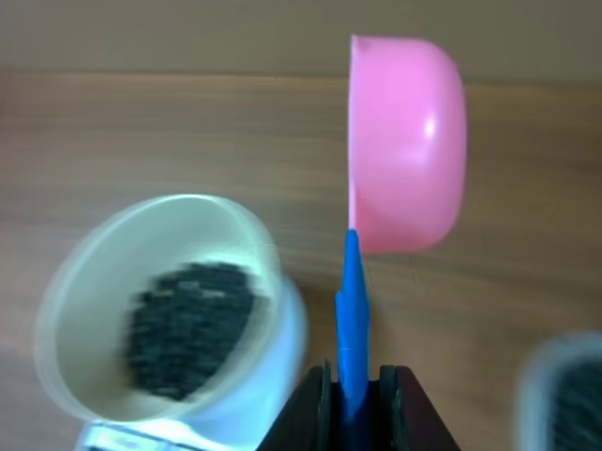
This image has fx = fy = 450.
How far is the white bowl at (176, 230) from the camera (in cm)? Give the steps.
Actual span ~ 16.1 cm
Edge pixels: (157, 198), (157, 417)
Span in the image = 417 - 198 = 219 px
Depth = focal length * actual span / span in the image = 450 * 16.1 / 219 = 33.1 cm
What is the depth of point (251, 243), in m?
0.35
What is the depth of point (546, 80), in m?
0.47
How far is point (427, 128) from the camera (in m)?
0.13
